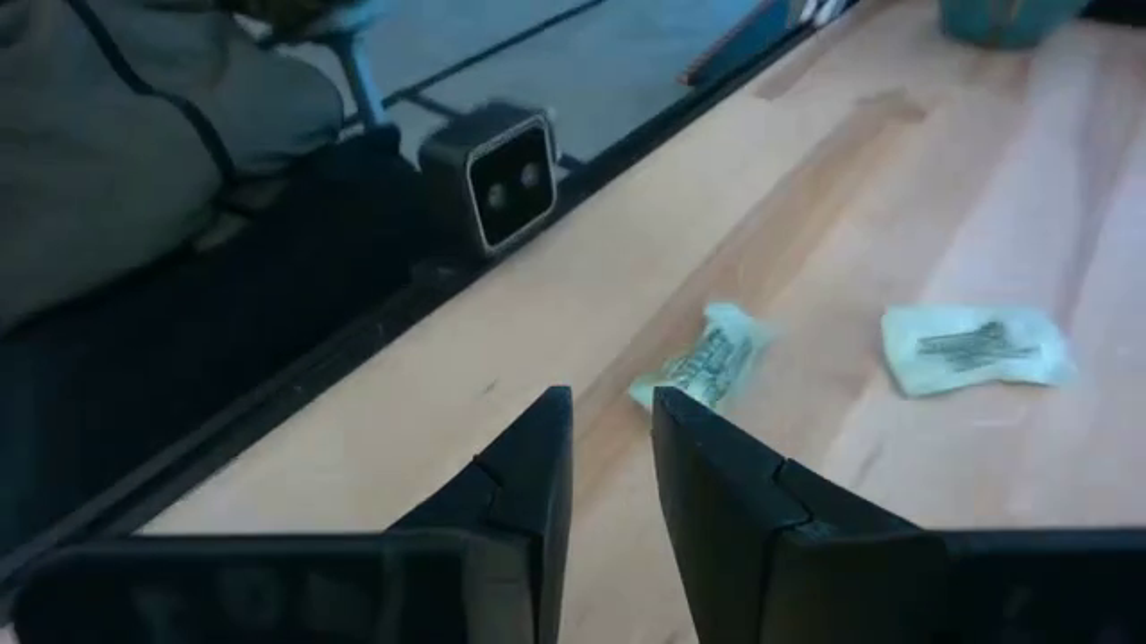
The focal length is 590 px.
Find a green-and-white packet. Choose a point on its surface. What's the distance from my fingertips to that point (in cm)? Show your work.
Where the fingertips would meet: pixel (625, 417), depth ≈ 10.9 cm
Green-and-white packet: pixel (957, 347), depth ≈ 19.5 cm
Ahead = object depth - fingertip depth = 19.5 - 10.9 = 8.6 cm
Right of the fingertips ≈ 12.0 cm
Down from the fingertips ≈ -0.8 cm
Distance = √(ahead² + right² + down²) = √(8.6² + 12.0² + (-0.8)²) = 14.8 cm
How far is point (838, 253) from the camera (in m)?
0.238
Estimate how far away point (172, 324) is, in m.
0.427
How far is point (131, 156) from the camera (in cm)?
46.1
